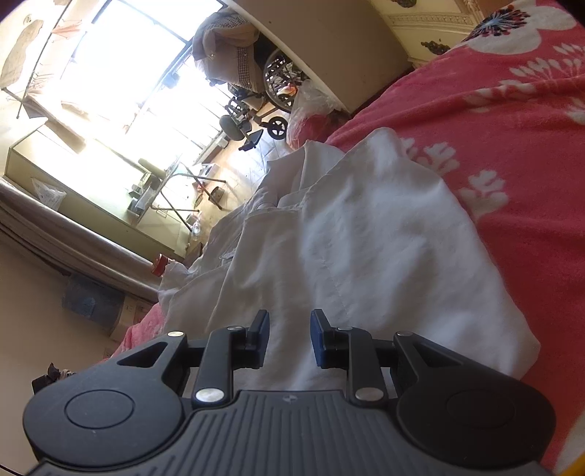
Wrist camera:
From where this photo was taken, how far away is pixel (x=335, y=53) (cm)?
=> I'd estimate 94.1 centimeters.
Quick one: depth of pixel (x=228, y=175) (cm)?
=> The depth is 220.4 centimeters.
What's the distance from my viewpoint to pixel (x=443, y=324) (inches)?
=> Maybe 5.0 inches.
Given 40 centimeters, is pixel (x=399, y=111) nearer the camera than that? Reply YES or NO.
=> YES.
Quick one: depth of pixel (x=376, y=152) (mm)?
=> Somewhere near 205 millimeters.
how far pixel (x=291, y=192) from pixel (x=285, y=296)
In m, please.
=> The distance is about 0.123 meters.
